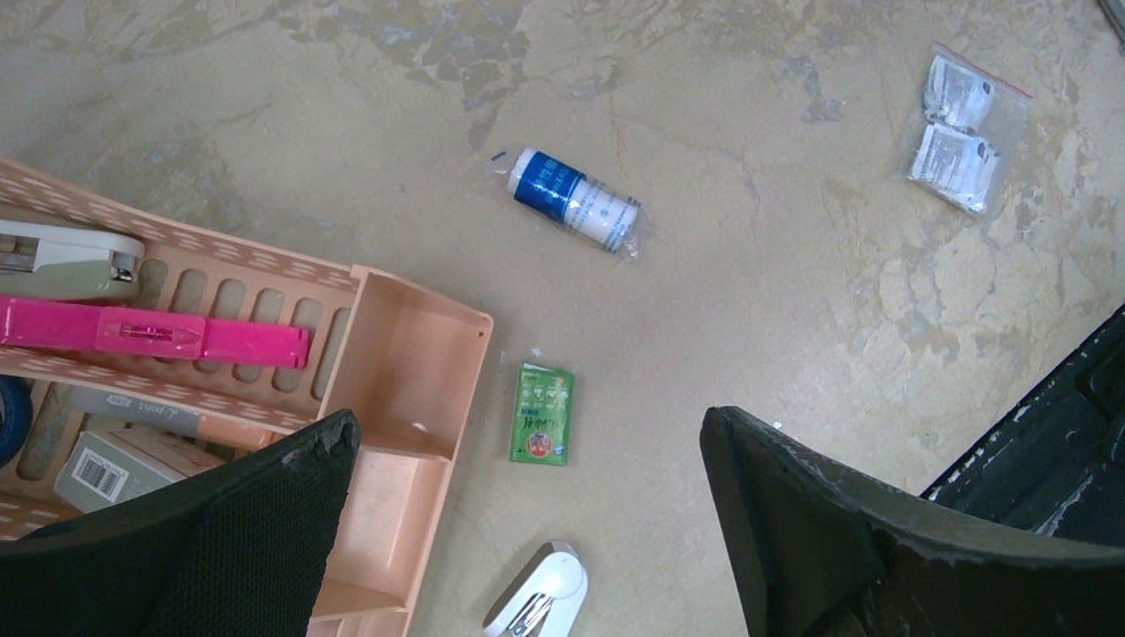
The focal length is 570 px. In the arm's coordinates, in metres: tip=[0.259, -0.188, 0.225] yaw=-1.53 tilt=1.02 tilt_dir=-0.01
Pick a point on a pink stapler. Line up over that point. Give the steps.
Pink stapler: at (44, 324)
Going straight down, the gripper lands at: (529, 425)
Error right in the picture ≈ -0.258 m
Error up in the picture ≈ 0.052 m
Picture right, in the arm's axes = (cos(yaw), sin(yaw)) = (cos(-1.53), sin(-1.53)) = (0.041, -0.999)
Picture up, in the arm's axes = (-sin(yaw), cos(yaw)) = (0.999, 0.041)
Move = error right * picture right + error up * picture up = -0.258 * (0.041, -0.999) + 0.052 * (0.999, 0.041) = (0.041, 0.260) m
Goal = tip + move = (0.259, -0.188) + (0.041, 0.260) = (0.300, 0.072) m
Distance to move = sqrt(0.041^2 + 0.260^2) = 0.263 m
Lined up already (within 0.02 m)? 0.263 >= 0.02, so no
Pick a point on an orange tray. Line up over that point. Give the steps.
Orange tray: at (399, 341)
Going straight down, the gripper lands at: (529, 425)
Error right in the picture ≈ -0.080 m
Error up in the picture ≈ 0.051 m
Picture right, in the arm's axes = (cos(yaw), sin(yaw)) = (cos(-1.53), sin(-1.53)) = (0.041, -0.999)
Picture up, in the arm's axes = (-sin(yaw), cos(yaw)) = (0.999, 0.041)
Move = error right * picture right + error up * picture up = -0.080 * (0.041, -0.999) + 0.051 * (0.999, 0.041) = (0.048, 0.082) m
Goal = tip + move = (0.259, -0.188) + (0.048, 0.082) = (0.307, -0.106) m
Distance to move = sqrt(0.048^2 + 0.082^2) = 0.095 m
Lined up already (within 0.02 m)? 0.095 >= 0.02, so no
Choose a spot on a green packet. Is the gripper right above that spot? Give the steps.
Green packet: at (544, 388)
Going straight down, the gripper lands at: (529, 425)
Error right in the picture ≈ 0.009 m
Error up in the picture ≈ 0.023 m
Picture right, in the arm's axes = (cos(yaw), sin(yaw)) = (cos(-1.53), sin(-1.53)) = (0.041, -0.999)
Picture up, in the arm's axes = (-sin(yaw), cos(yaw)) = (0.999, 0.041)
Move = error right * picture right + error up * picture up = 0.009 * (0.041, -0.999) + 0.023 * (0.999, 0.041) = (0.023, -0.008) m
Goal = tip + move = (0.259, -0.188) + (0.023, -0.008) = (0.282, -0.196) m
Distance to move = sqrt(0.023^2 + (-0.008)^2) = 0.024 m
Lined up (within 0.02 m)? 0.024 >= 0.02, so no
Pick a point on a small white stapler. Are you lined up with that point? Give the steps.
Small white stapler: at (64, 264)
Going straight down, the gripper lands at: (529, 425)
Error right in the picture ≈ -0.257 m
Error up in the picture ≈ 0.086 m
Picture right, in the arm's axes = (cos(yaw), sin(yaw)) = (cos(-1.53), sin(-1.53)) = (0.041, -0.999)
Picture up, in the arm's axes = (-sin(yaw), cos(yaw)) = (0.999, 0.041)
Move = error right * picture right + error up * picture up = -0.257 * (0.041, -0.999) + 0.086 * (0.999, 0.041) = (0.075, 0.260) m
Goal = tip + move = (0.259, -0.188) + (0.075, 0.260) = (0.334, 0.072) m
Distance to move = sqrt(0.075^2 + 0.260^2) = 0.271 m
Lined up (within 0.02 m)? 0.271 >= 0.02, so no
